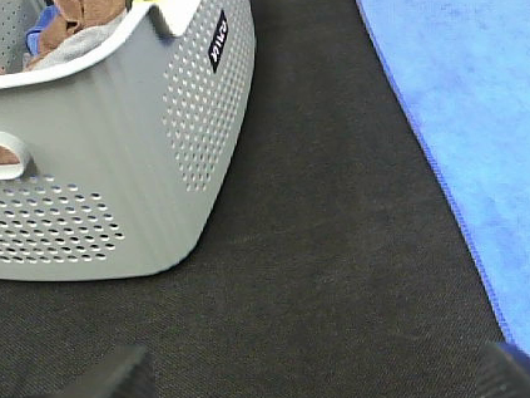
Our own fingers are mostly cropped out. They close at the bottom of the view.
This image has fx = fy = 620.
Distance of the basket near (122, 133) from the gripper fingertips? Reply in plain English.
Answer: About 282 mm from the basket.
